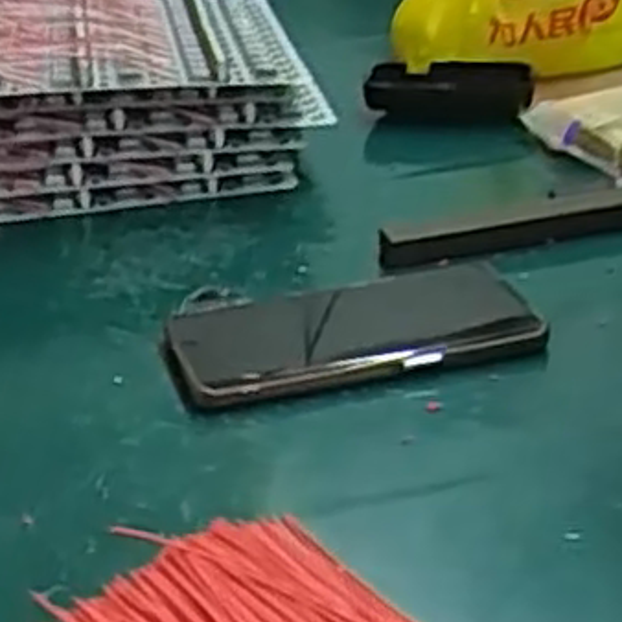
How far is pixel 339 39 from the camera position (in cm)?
92.8

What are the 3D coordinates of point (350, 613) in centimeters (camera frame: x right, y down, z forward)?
(1.2, 9.6, 38.0)

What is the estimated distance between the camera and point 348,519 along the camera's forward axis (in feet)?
1.439

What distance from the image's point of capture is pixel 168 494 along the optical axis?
456 millimetres

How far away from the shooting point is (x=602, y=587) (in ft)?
1.336

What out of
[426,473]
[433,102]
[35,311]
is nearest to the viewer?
[426,473]

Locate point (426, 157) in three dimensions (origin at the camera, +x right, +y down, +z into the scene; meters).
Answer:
(0.069, -0.092, 0.739)

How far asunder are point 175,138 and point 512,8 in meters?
0.253

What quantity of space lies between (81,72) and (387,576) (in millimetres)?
362

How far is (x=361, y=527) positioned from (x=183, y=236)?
0.896 feet

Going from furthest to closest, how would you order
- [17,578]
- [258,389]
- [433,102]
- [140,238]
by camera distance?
[433,102] → [140,238] → [258,389] → [17,578]

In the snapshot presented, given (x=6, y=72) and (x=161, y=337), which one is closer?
(x=161, y=337)

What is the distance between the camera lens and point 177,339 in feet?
1.803

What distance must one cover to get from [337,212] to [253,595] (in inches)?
13.23

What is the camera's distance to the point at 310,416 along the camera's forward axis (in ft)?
1.661

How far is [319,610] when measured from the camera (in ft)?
1.247

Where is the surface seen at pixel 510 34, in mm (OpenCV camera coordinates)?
(130, -180, 805)

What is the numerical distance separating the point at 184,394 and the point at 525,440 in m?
0.143

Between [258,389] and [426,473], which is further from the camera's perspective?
[258,389]

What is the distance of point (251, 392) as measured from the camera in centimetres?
51.5

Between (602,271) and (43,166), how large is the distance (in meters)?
0.312

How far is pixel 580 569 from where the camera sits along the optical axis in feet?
1.369

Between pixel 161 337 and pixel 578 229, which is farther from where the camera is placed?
pixel 578 229
